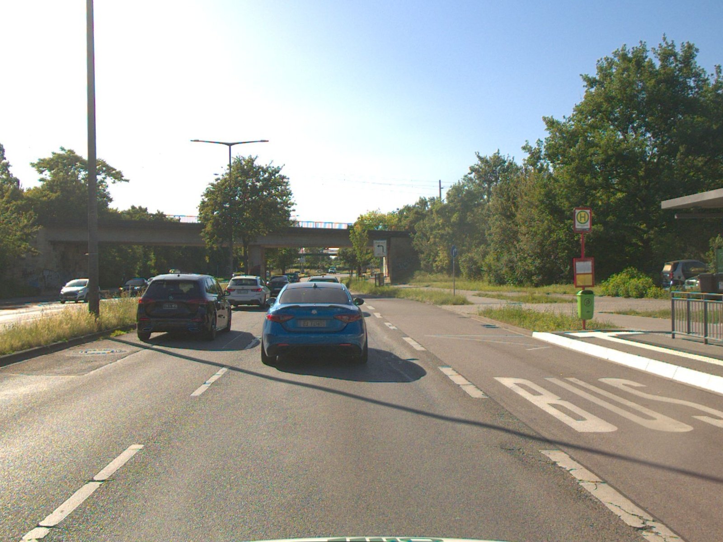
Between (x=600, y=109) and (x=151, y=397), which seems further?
(x=600, y=109)

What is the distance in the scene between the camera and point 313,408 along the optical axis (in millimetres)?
8634

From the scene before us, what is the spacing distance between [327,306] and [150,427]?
5044 mm

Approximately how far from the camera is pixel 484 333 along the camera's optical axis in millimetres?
20738

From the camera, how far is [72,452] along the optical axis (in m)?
6.37

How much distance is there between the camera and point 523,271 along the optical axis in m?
47.8

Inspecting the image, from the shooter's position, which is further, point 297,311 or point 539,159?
point 539,159

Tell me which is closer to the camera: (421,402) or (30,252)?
(421,402)

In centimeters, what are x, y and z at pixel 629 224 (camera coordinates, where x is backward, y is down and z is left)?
(-3782, -227, -1377)

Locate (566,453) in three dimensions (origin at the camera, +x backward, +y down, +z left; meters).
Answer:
(-6.59, 1.56, -1.84)

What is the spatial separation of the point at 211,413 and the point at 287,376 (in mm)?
3454

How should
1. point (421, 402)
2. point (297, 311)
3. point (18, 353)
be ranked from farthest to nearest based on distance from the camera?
point (18, 353) → point (297, 311) → point (421, 402)

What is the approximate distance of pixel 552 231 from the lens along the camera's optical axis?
151 ft

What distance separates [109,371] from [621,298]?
1061 inches

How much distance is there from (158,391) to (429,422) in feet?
13.5

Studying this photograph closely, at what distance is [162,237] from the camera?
69893mm

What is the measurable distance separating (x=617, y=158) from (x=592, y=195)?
2.45 metres

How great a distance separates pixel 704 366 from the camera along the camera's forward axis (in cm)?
1161

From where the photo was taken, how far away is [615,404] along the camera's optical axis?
30.3ft

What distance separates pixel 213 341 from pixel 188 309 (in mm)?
1656

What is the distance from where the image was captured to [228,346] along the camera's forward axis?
54.2 ft

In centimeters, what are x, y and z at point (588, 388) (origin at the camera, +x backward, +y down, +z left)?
(-1048, 160, -323)

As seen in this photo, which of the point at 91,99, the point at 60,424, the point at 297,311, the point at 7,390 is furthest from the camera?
the point at 91,99
